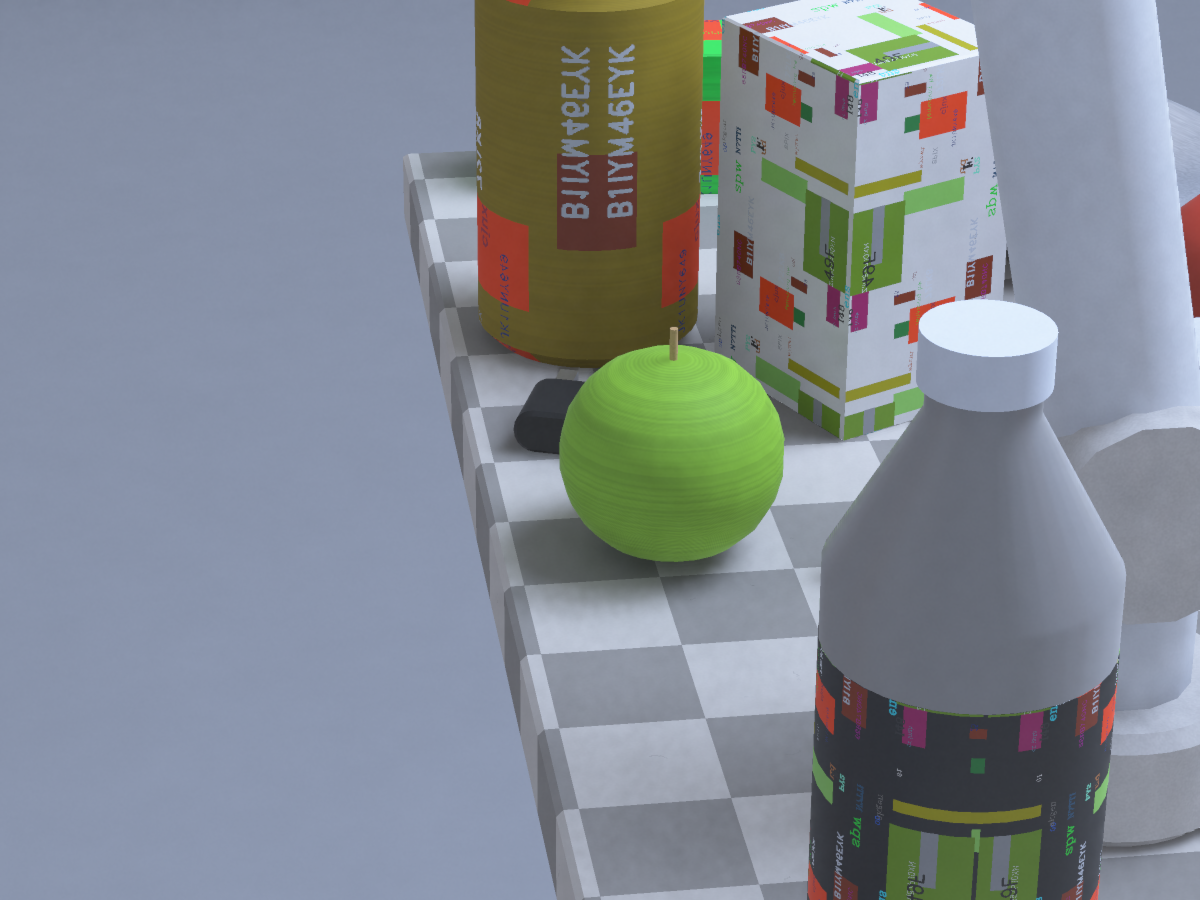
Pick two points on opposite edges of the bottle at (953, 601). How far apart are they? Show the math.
True size ≈ 6.6 cm
Opposite edges: (820, 596), (1122, 608)
Apparent size = √((1122 - 820)² + (608 - 596)²) = 302 px
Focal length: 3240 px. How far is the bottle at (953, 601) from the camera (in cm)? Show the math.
Depth = focal length × true size / apparent size = 3240 × 6.6 / 302 = 70.8 cm
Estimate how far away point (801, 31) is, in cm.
106.2
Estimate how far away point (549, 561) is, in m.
1.00
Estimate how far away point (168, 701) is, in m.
2.30
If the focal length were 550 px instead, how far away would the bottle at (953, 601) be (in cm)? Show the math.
Depth = focal length × true size / apparent size = 550 × 6.6 / 302 = 12.0 cm
